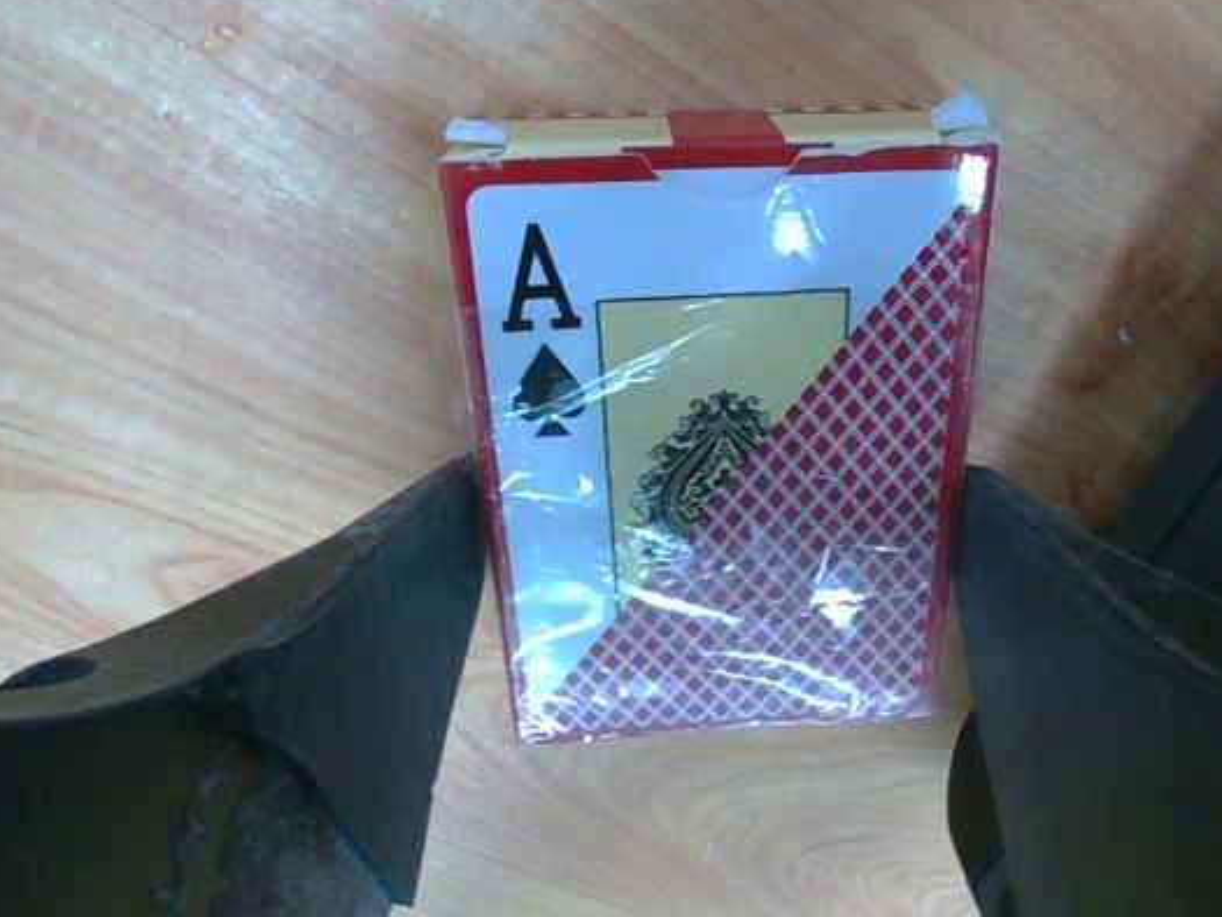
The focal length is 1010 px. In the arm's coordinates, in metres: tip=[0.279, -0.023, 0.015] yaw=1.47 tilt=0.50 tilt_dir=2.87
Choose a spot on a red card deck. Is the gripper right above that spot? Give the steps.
Red card deck: at (718, 264)
Going straight down, the gripper lands at: (716, 485)
Gap right in the image ≈ -0.002 m
Gap up in the image ≈ 0.040 m
Image right, in the arm's axes = (cos(yaw), sin(yaw)) = (cos(1.47), sin(1.47)) = (0.101, 0.995)
Image up, in the arm's axes = (-sin(yaw), cos(yaw)) = (-0.995, 0.101)
Move = gap right · image right + gap up · image up = -0.002 · (0.101, 0.995) + 0.040 · (-0.995, 0.101) = (-0.040, 0.002) m
New position = tip + move = (0.279, -0.023) + (-0.040, 0.002) = (0.239, -0.021) m
Length of the move = √((-0.040)² + 0.002²) = 0.040 m
Lined up (within 0.02 m)? 0.040 ≥ 0.02, so no
